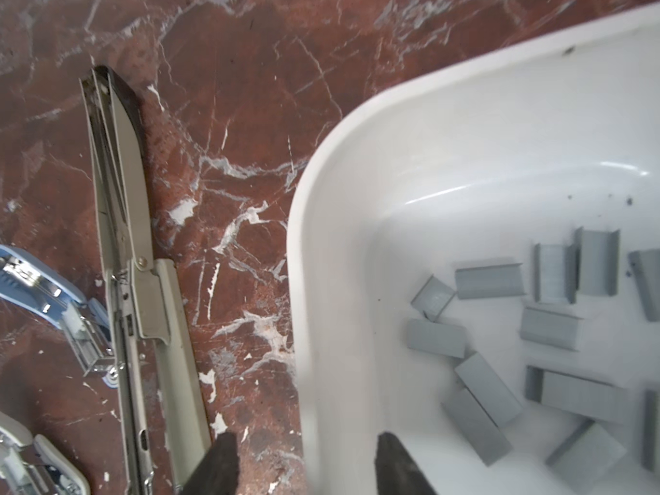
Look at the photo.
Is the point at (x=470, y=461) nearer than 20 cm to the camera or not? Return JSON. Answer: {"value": true}
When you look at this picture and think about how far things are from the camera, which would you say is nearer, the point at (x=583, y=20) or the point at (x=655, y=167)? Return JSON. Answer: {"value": "point at (x=655, y=167)"}
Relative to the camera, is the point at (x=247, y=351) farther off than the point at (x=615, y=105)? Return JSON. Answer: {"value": true}
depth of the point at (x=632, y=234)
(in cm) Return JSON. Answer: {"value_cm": 14}
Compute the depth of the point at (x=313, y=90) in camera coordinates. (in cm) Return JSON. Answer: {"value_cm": 20}
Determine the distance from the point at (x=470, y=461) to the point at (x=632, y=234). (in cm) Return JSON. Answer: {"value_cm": 11}
